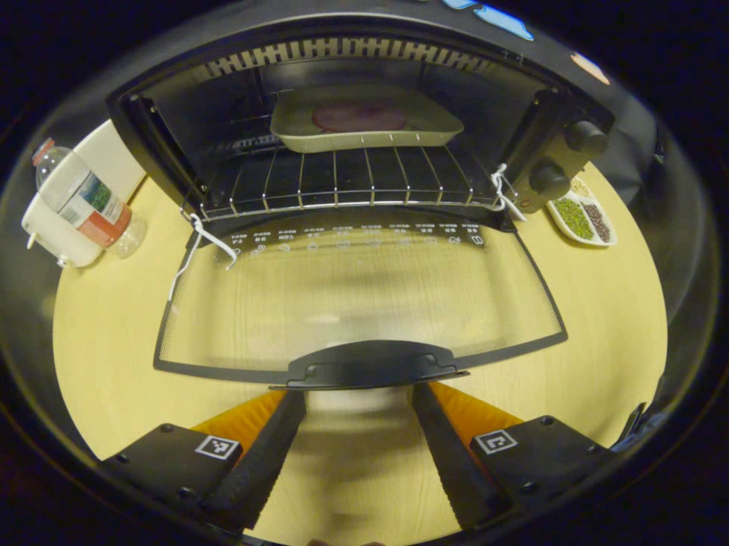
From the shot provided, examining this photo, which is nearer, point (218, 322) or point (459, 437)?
point (459, 437)

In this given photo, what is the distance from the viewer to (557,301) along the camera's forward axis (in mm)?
192

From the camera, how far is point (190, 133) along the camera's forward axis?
4.80 inches

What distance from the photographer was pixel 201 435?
0.196ft

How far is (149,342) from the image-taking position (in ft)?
0.52

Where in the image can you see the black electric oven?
(548,144)

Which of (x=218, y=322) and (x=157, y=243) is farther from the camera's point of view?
(x=157, y=243)

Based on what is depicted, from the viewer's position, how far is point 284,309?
183 millimetres

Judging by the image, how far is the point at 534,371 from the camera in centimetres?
16.4

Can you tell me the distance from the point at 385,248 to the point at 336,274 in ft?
0.16

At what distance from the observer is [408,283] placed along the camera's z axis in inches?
7.72

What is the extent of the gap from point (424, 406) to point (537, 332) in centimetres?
14.3

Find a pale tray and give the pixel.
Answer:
[362, 128]

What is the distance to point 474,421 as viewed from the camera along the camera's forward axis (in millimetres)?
84

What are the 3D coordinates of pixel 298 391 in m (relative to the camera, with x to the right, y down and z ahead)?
(-0.042, 0.088, 0.137)

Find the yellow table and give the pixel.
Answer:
[108, 341]

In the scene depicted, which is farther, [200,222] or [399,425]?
[200,222]

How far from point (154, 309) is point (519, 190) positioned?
14.75 inches

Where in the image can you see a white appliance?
(97, 165)

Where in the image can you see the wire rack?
[343,182]

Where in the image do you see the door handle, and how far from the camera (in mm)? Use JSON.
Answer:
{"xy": [370, 364], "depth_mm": 123}

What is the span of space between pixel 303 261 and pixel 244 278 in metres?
0.06

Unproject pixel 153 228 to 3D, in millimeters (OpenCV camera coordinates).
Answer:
(-265, -66, 215)
